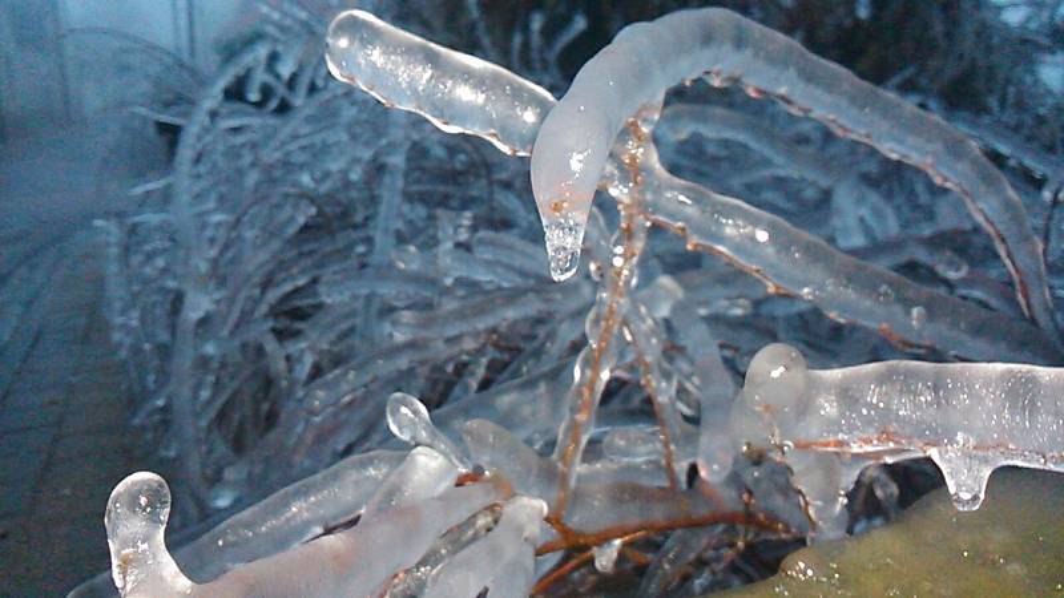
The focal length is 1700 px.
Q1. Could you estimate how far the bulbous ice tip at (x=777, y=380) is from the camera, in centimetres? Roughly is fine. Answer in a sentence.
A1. Looking through the camera, the bulbous ice tip at (x=777, y=380) is about 34 cm away.

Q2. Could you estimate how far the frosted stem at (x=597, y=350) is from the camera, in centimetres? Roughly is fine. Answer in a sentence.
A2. Looking through the camera, the frosted stem at (x=597, y=350) is about 37 cm away.

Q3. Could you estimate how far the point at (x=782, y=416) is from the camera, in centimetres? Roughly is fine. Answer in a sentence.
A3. Looking through the camera, the point at (x=782, y=416) is about 34 cm away.

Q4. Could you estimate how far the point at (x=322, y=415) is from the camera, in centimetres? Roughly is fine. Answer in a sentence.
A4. Looking through the camera, the point at (x=322, y=415) is about 48 cm away.

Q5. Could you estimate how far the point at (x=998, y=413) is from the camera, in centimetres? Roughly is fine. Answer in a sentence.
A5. Looking through the camera, the point at (x=998, y=413) is about 32 cm away.

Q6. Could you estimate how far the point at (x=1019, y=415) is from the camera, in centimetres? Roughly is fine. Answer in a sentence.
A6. Looking through the camera, the point at (x=1019, y=415) is about 31 cm away.

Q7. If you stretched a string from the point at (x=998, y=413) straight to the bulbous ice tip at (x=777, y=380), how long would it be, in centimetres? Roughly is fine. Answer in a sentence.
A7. The real-world distance between the point at (x=998, y=413) and the bulbous ice tip at (x=777, y=380) is approximately 4 cm.

